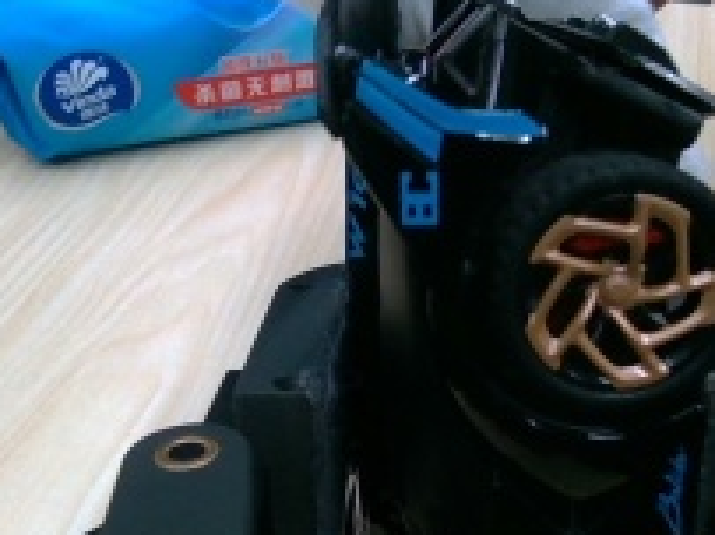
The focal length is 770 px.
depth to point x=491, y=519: 7.4 cm
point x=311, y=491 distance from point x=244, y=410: 1.1 cm
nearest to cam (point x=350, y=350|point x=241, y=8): point x=350, y=350
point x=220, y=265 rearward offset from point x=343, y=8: 18.5 cm
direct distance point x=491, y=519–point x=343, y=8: 5.4 cm
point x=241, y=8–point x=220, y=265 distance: 9.6 cm
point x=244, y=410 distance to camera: 7.4 cm
